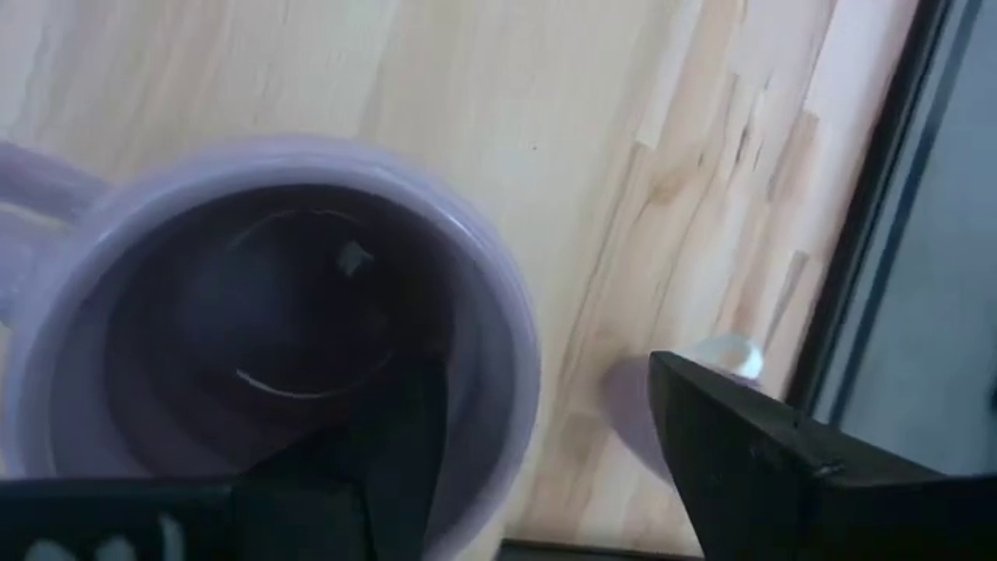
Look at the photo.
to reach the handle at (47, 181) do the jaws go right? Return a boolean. False
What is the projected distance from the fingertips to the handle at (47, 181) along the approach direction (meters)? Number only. 0.052
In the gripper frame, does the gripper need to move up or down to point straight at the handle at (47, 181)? up
